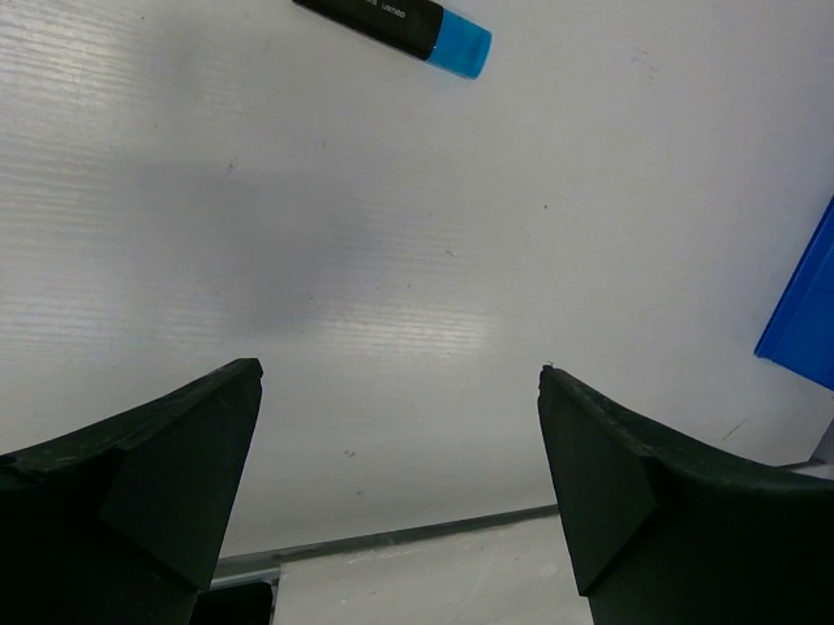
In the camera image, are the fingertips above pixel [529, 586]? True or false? True.
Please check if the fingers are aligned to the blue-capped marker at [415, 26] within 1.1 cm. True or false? False
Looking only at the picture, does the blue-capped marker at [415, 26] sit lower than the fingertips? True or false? False.
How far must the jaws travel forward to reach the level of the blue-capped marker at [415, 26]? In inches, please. Approx. 7.6 in.
